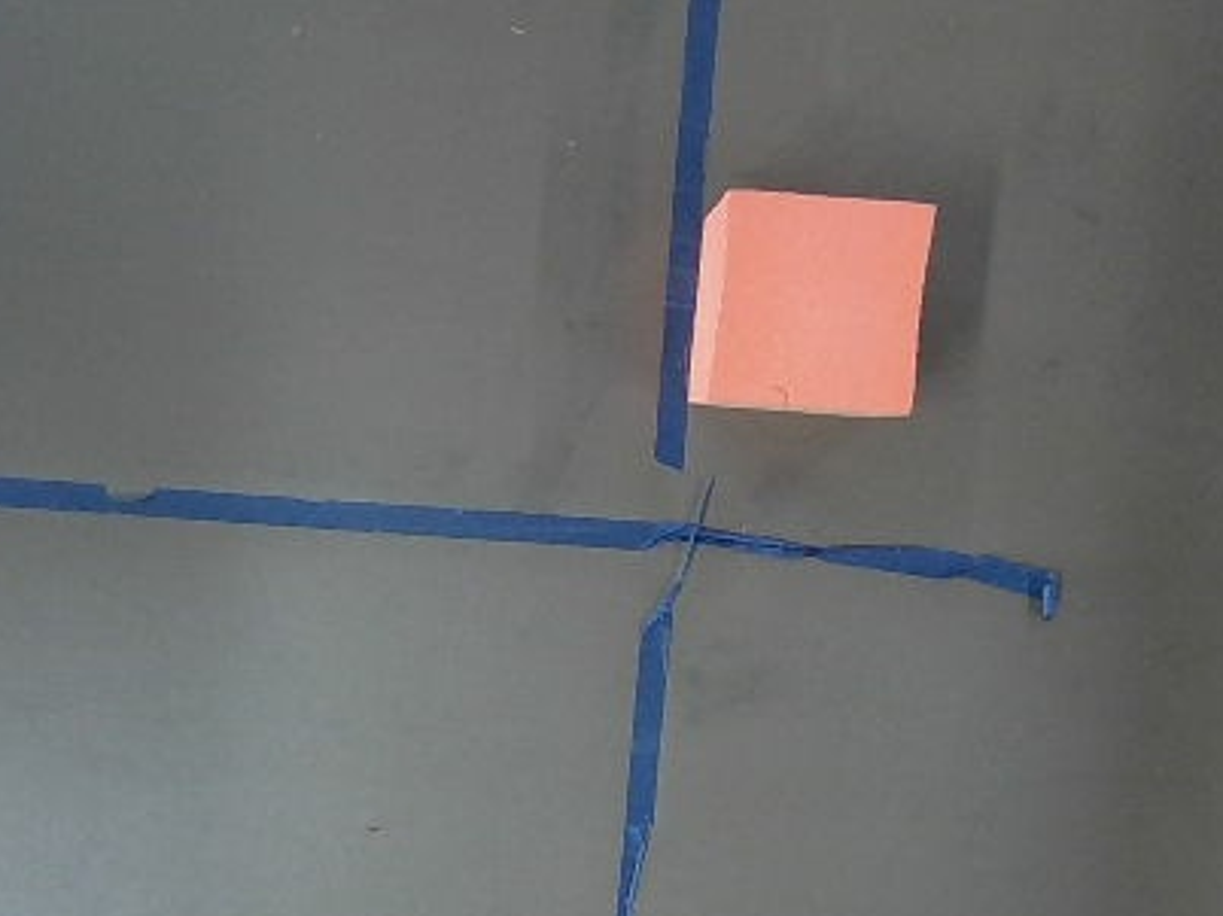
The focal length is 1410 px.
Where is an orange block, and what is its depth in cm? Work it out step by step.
Location: (813, 278)
Edge pixels: (804, 412), (820, 197)
Size in the image = √((820 - 804)² + (412 - 197)²) = 216 px
Real size ≈ 6.1 cm
Depth = focal length · real size / size in the image = 1410 · 6.1 / 216 = 39.8 cm
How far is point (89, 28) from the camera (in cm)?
45.8
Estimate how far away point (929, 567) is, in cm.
47.9
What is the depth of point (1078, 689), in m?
0.48
